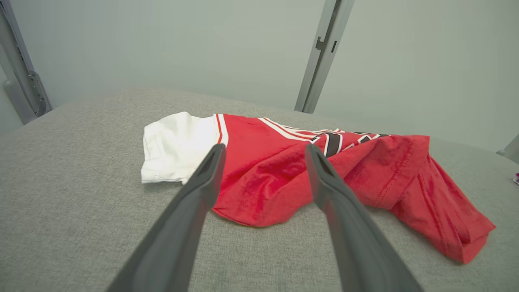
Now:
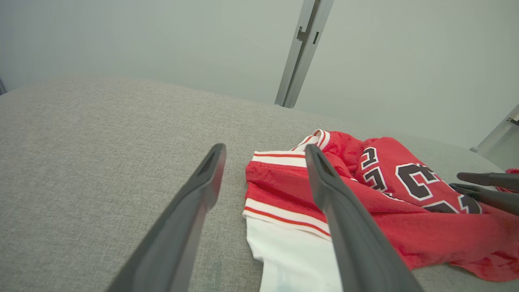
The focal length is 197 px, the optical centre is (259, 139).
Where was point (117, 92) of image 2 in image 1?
[160, 102]
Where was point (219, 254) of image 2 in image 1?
[265, 239]
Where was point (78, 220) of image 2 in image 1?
[146, 209]
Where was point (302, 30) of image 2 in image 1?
[321, 39]
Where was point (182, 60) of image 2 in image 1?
[208, 72]
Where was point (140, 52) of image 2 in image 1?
[170, 66]
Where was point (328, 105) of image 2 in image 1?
[347, 110]
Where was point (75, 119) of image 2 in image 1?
[129, 126]
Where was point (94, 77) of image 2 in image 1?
[137, 90]
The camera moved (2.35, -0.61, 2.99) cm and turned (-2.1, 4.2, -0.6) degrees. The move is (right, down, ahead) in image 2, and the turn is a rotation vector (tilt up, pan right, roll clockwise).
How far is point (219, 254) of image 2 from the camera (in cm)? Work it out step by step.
In image 1: (265, 239)
Lens distortion: small
Corrected for the turn = (265, 239) rotated by (2.1, -4.2, 0.6) degrees = (250, 230)
Shift in x = 250 - 219 = 31 px
Pixels from centre = 250 - 259 = -9 px
Depth = (focal length * move right - pixels from centre * move ahead) / shift = (197 * 2.35 - (-9) * 2.99) / 31 = (462.95 - (-26.91)) / 31 = 489.86 / 31 = 15.8 cm
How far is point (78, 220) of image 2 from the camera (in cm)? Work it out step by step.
In image 1: (146, 209)
Lens distortion: too large to triangulate
Depth: about 15.5 cm
